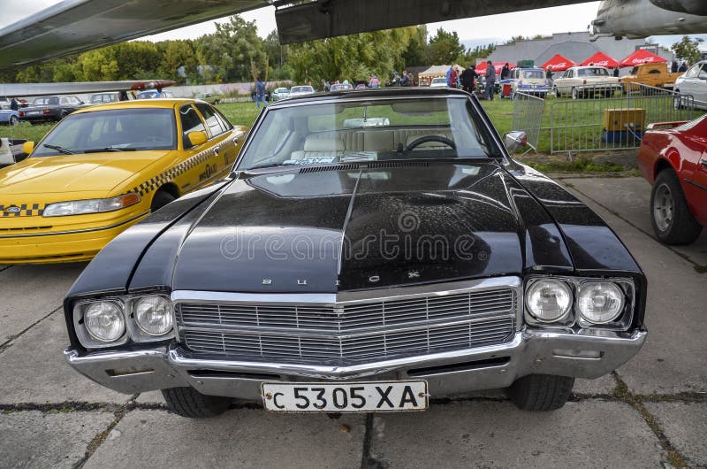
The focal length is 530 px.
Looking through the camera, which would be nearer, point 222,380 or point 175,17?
point 222,380

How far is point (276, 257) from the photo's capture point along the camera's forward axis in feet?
6.93

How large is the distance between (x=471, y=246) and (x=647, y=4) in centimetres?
722

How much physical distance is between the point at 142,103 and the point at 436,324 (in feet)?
17.8

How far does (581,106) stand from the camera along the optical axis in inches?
412

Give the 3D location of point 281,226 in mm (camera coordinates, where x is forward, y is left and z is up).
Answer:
(2375, 324, 38)

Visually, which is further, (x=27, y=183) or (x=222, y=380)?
(x=27, y=183)

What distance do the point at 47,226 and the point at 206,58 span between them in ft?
262

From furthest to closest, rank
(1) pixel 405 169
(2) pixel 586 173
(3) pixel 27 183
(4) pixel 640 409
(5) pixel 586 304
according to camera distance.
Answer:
1. (2) pixel 586 173
2. (3) pixel 27 183
3. (1) pixel 405 169
4. (4) pixel 640 409
5. (5) pixel 586 304

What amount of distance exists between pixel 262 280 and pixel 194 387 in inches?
22.4

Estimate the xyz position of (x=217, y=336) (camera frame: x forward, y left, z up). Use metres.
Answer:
(2.11, 0.54, -0.41)

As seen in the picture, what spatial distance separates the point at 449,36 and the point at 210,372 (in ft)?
274

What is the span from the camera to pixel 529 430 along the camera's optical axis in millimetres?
2498

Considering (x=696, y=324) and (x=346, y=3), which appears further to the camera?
(x=346, y=3)

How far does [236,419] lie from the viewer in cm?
272

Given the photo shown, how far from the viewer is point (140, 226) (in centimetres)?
268

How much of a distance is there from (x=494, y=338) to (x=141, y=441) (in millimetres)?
1787

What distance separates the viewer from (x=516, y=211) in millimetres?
2436

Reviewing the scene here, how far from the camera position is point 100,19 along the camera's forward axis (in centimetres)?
797

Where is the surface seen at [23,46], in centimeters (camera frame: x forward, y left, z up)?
(939, 586, 334)

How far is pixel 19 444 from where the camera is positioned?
2619mm

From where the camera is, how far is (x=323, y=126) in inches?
139

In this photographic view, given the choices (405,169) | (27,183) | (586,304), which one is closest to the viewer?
(586,304)
